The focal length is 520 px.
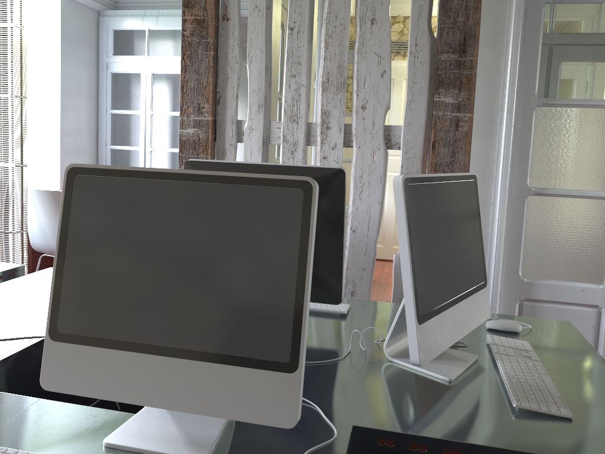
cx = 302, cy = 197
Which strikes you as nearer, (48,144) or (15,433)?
(15,433)

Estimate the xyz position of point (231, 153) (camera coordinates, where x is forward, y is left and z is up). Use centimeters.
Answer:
(272, 37, 23)

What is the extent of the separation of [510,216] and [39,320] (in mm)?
2000

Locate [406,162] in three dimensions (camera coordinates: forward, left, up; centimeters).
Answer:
(254, -51, 17)

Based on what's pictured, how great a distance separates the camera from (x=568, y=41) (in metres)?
2.36

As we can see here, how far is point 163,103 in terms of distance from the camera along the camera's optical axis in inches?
259

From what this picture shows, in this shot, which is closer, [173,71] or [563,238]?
[563,238]

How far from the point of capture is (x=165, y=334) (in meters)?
0.91

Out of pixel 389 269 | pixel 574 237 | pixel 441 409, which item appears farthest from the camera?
pixel 389 269

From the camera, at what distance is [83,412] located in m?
1.02

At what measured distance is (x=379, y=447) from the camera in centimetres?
101

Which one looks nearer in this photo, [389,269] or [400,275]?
[400,275]

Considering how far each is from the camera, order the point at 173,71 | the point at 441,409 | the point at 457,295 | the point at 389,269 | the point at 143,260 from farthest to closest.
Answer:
1. the point at 173,71
2. the point at 389,269
3. the point at 457,295
4. the point at 441,409
5. the point at 143,260

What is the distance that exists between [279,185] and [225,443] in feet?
1.55

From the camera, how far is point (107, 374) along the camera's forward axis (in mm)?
929

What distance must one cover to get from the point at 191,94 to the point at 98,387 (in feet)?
6.50

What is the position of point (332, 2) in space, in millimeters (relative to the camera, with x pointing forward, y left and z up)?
(2552, -148, 951)

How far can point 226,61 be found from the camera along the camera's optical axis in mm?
2687

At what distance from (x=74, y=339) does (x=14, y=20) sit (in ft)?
8.75

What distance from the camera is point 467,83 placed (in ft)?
7.92

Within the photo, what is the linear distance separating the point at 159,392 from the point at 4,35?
2.83 meters

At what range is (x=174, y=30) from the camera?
646cm

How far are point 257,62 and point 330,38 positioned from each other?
39cm
